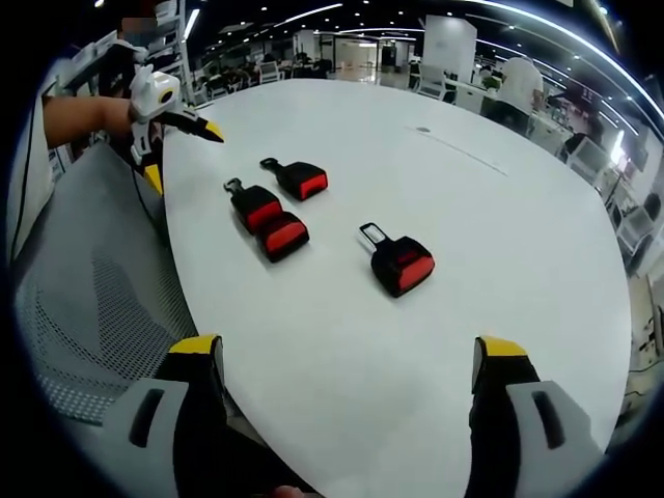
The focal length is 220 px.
The range from the camera to pixel [288, 153] is 17 inches.
The range from the camera to pixel [325, 380] is 6 inches.
The range from the camera to pixel [435, 368] is 6 inches.
The range from the camera to pixel [265, 229] is 9 inches.
The range from the camera to pixel [217, 287] is 8 inches.
